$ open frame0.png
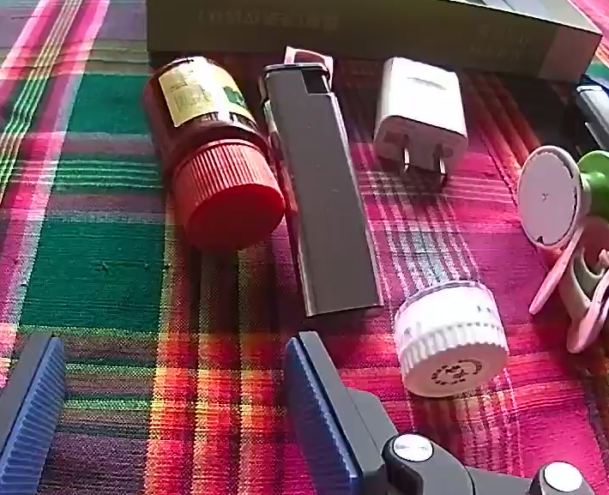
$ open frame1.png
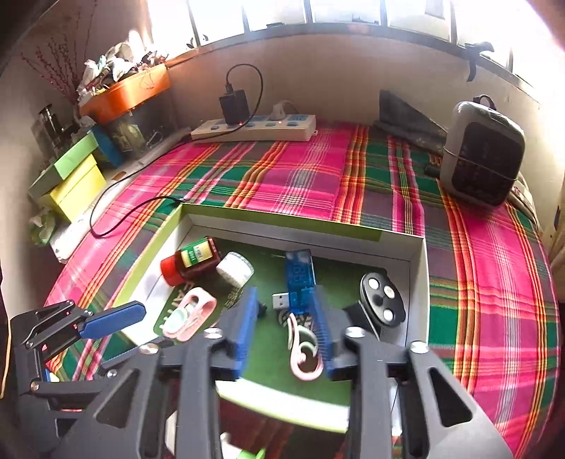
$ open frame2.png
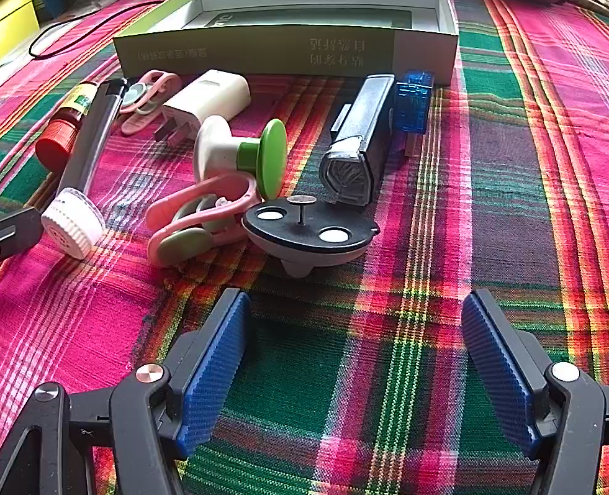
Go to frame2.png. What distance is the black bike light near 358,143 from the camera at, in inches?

Approximately 5.5 in

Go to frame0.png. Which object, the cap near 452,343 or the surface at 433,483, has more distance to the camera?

The cap near 452,343

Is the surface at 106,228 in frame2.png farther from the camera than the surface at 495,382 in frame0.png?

Yes

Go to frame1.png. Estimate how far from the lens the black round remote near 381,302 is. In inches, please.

Approximately 5.4 in

